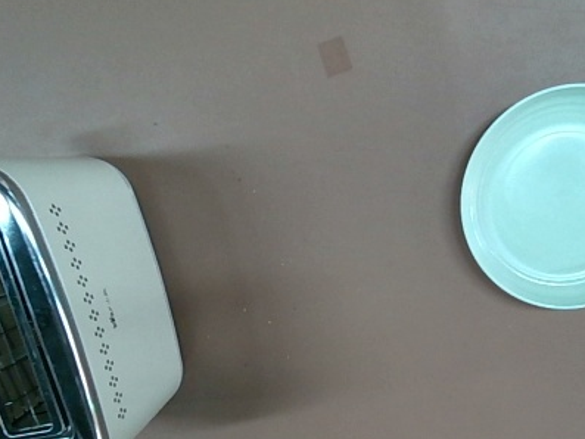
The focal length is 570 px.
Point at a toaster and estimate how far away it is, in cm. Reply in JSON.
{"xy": [36, 246], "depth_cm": 37.6}
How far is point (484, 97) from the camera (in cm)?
51.1
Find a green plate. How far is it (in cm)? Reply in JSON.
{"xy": [573, 190], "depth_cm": 52.0}
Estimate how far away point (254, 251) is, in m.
0.552
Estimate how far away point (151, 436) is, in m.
0.604
